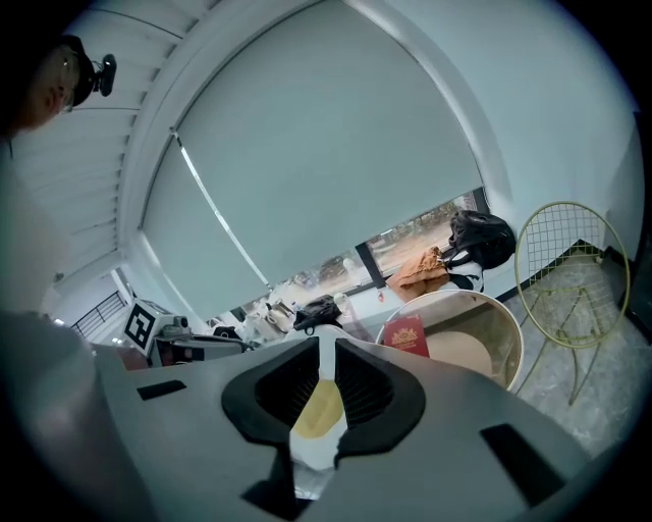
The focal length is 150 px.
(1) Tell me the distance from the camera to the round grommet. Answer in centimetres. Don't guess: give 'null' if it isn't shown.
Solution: null
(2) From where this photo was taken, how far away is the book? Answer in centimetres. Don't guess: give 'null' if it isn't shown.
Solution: 56.2
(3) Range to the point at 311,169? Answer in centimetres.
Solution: 84.2
